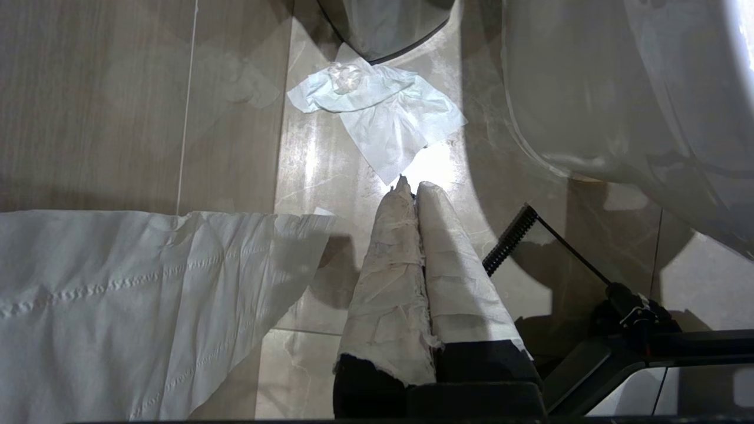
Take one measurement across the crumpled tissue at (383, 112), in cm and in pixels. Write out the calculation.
True size ≈ 19.8 cm
Edge pixels: (329, 66), (424, 147)
Apparent size = √((424 - 329)² + (147 - 66)²) = 125 px
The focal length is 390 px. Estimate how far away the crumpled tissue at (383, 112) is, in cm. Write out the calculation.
Depth = focal length × true size / apparent size = 390 × 19.8 / 125 = 61.8 cm
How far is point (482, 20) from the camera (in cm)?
61.3
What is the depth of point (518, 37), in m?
0.543
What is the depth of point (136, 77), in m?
0.265
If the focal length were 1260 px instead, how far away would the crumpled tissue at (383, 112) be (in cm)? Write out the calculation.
Depth = focal length × true size / apparent size = 1260 × 19.8 / 125 = 199.6 cm
